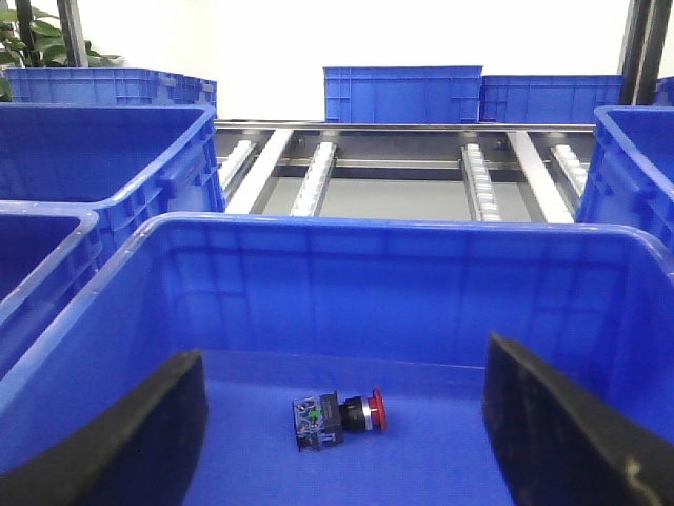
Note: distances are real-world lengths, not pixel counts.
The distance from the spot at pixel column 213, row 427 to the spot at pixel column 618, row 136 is 21 inches.
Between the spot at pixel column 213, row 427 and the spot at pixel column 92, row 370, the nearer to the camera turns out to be the spot at pixel column 92, row 370.
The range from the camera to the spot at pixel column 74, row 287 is 17 inches.
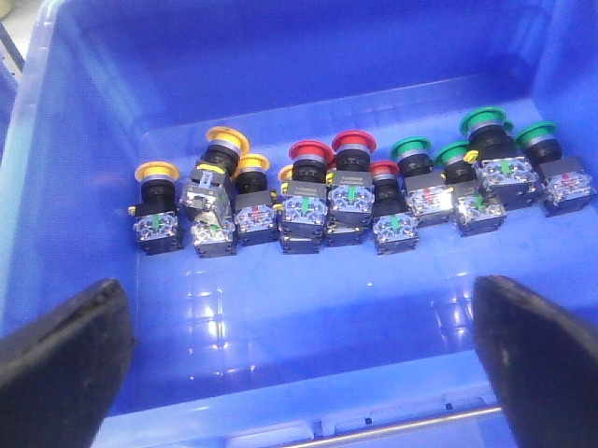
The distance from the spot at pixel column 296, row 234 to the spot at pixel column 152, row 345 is 6 inches.
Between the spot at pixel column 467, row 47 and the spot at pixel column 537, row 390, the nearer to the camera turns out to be the spot at pixel column 537, row 390.
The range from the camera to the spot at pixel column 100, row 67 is 15 inches.
